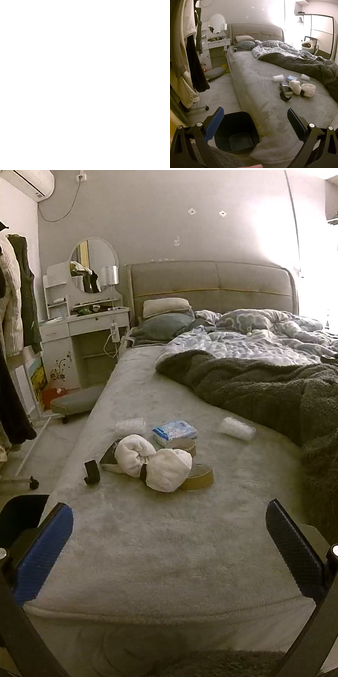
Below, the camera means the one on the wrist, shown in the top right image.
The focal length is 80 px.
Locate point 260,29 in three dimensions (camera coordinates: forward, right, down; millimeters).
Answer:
(1641, 148, -1345)

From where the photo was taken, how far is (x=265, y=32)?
170.6 centimetres

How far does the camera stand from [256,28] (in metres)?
1.596

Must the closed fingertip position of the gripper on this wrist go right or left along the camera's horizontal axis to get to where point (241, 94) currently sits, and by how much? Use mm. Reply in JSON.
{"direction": "left", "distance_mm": 84}

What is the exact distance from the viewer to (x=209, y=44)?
1.284 m

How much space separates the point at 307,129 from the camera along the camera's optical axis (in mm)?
57

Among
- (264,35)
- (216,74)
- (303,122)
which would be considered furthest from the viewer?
(264,35)

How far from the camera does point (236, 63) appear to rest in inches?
31.75

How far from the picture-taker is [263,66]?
601 millimetres

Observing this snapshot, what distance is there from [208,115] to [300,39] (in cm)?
280.7

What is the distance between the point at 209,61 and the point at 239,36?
2.668 feet

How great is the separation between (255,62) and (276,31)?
1785 millimetres

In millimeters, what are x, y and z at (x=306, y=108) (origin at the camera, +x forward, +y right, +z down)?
(251, 202, 93)

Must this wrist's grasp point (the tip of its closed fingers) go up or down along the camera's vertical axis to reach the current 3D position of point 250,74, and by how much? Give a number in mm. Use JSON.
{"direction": "up", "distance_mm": 96}

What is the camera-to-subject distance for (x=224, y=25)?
1.266m

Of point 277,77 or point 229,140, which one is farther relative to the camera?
point 229,140

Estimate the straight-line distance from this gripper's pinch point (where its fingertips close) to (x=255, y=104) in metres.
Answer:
0.218

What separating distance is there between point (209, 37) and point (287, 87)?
6.290ft

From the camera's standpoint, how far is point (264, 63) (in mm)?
685

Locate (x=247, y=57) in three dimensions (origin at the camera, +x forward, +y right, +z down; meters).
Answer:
(0.856, -0.074, -0.301)

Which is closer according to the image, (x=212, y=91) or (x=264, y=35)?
(x=212, y=91)

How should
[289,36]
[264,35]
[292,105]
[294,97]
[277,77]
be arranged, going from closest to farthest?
[292,105] < [294,97] < [277,77] < [264,35] < [289,36]

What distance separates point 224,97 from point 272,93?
2.469ft

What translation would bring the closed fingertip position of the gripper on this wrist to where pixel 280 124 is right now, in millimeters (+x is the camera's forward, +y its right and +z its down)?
(92, 83, 94)

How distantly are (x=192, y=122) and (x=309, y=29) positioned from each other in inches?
126.87

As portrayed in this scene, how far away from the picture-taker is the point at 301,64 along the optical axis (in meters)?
0.516

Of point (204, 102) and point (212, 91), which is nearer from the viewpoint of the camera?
point (204, 102)
